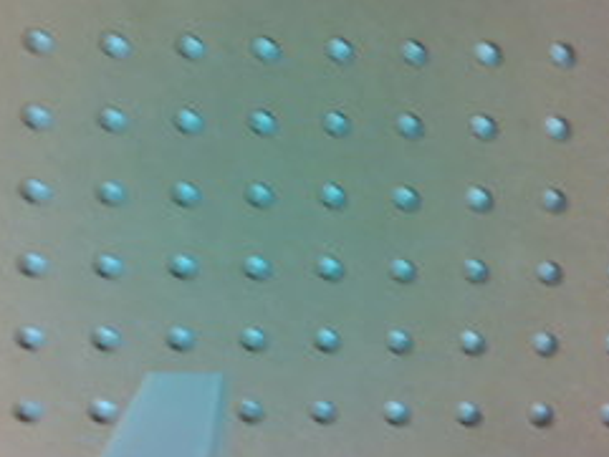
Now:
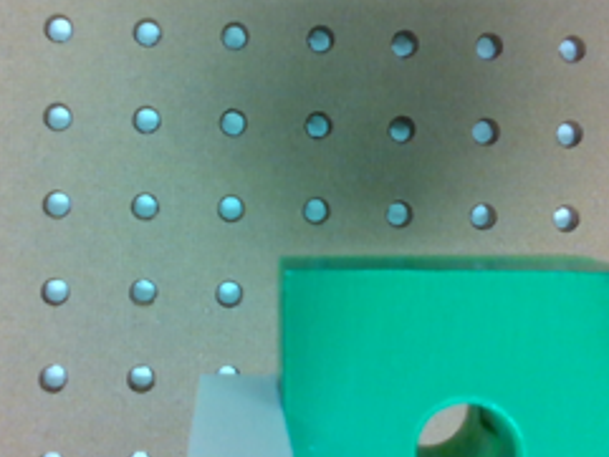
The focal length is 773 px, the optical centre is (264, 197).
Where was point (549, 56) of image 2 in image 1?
out of view
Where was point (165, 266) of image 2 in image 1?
out of view
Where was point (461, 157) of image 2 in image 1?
out of view
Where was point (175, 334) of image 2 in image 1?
out of view
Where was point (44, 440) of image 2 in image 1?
out of view
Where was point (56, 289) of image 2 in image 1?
out of view
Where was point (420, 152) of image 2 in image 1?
out of view
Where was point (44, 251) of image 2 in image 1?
out of view
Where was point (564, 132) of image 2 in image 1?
out of view
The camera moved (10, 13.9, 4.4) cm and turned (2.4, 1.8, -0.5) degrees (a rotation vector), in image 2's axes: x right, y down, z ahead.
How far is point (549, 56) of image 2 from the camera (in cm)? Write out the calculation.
Same point in image 1: out of view, so can't triangulate
Depth by eye ≈ 23.7 cm
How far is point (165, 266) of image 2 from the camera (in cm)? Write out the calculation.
Same point in image 1: out of view, so can't triangulate
Depth by eye ≈ 23.1 cm
